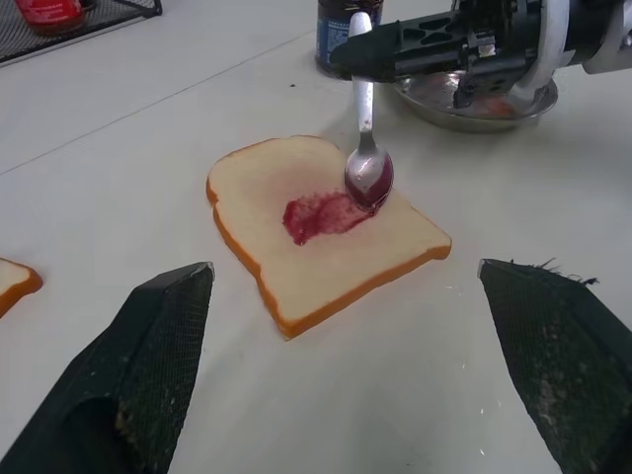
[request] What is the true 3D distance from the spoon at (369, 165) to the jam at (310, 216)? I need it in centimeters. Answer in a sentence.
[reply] The straight-line distance between the spoon at (369, 165) and the jam at (310, 216) is 4.5cm.
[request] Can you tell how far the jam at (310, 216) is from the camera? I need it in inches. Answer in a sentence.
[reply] In this image, the depth of the jam at (310, 216) is roughly 8.9in.
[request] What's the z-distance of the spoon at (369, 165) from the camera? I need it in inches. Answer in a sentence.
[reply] In camera coordinates, the spoon at (369, 165) has a depth of 8.7in.
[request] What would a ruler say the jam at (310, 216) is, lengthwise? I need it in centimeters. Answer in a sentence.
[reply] Based on the photo, the length of the jam at (310, 216) is estimated at 4.5cm.
